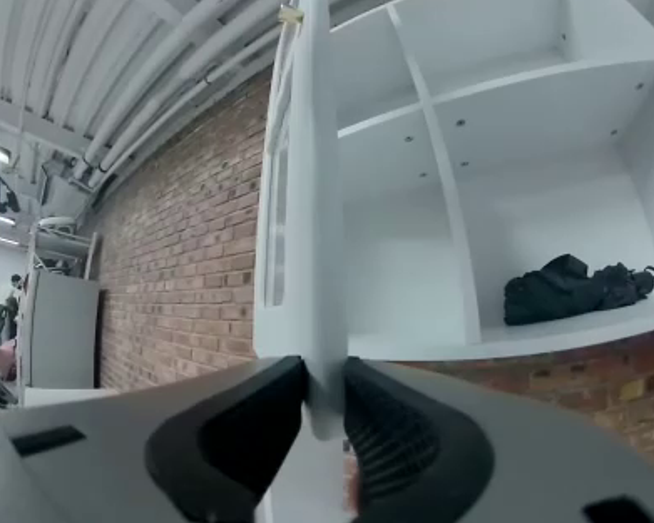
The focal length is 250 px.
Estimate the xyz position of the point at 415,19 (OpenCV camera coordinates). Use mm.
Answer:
(196, -515, 387)

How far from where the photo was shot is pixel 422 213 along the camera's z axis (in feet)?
1.663

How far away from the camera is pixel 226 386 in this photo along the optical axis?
7.6 cm

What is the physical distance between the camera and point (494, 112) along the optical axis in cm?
29.6

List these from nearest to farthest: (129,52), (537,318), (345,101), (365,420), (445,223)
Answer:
1. (365,420)
2. (537,318)
3. (445,223)
4. (345,101)
5. (129,52)

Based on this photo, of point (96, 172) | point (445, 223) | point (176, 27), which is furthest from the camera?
point (96, 172)

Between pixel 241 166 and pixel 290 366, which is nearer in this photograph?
pixel 290 366

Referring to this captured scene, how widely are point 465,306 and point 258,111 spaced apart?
117.8 cm

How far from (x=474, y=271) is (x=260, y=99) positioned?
116.8cm

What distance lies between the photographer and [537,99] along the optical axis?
257mm

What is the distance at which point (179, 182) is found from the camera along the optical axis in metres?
1.272

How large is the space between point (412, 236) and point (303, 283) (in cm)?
44.2

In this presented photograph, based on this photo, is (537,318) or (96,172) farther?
(96,172)

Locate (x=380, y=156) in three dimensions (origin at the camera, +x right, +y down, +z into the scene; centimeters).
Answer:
(9.5, -18.3, 41.4)

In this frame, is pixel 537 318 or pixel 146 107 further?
pixel 146 107

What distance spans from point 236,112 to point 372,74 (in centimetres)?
87.6

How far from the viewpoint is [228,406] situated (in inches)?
2.55

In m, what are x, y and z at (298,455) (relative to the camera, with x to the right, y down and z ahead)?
(-0.048, 0.341, 0.389)

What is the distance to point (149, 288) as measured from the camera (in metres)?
1.238

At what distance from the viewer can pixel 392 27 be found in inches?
16.07

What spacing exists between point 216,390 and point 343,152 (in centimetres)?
40.5

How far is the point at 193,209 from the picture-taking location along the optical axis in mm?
1129

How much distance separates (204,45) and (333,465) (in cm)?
166.6
